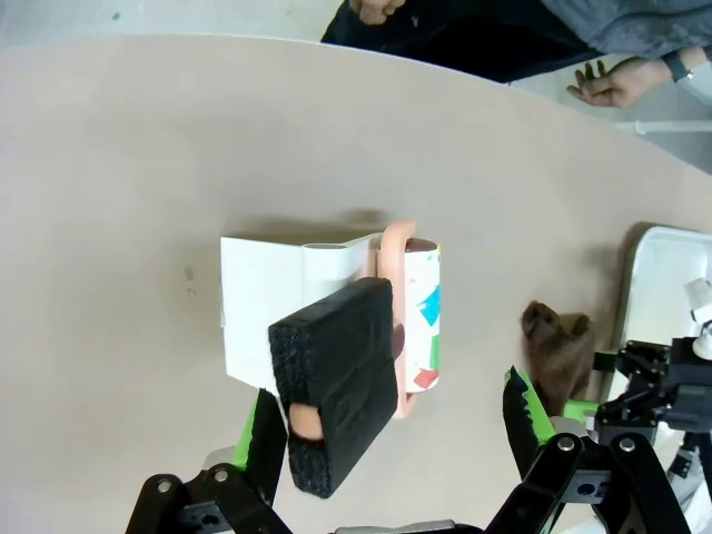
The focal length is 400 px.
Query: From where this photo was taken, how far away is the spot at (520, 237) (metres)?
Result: about 0.351 metres
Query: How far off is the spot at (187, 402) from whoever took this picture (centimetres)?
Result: about 28.3 centimetres
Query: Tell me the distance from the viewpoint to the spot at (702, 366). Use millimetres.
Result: about 257 millimetres
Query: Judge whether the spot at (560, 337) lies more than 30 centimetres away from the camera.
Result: yes
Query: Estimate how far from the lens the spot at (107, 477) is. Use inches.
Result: about 10.7 inches
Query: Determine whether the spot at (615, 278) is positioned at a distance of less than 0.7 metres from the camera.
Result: yes
